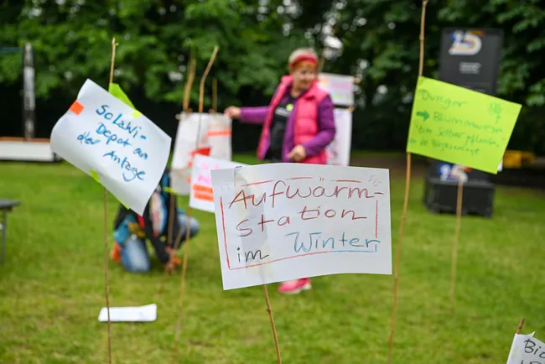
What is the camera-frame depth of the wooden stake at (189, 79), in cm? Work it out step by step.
Opposite edges: (194, 47), (184, 111)
True size parallel to the image plane: about 34.4 cm
Size in the image = sqrt((194 - 184)^2 + (111 - 47)^2) = 65 px
Focal length: about 560 px
Distance = focal length * true size / size in the image = 560 * 34.4 / 65 = 296.4 cm
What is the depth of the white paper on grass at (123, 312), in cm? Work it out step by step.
Opposite edges: (98, 316), (157, 312)
True size parallel to the image plane: about 33.0 cm
Size in the image = sqrt((157 - 98)^2 + (316 - 312)^2) = 59 px
Distance = focal length * true size / size in the image = 560 * 33.0 / 59 = 313.2 cm
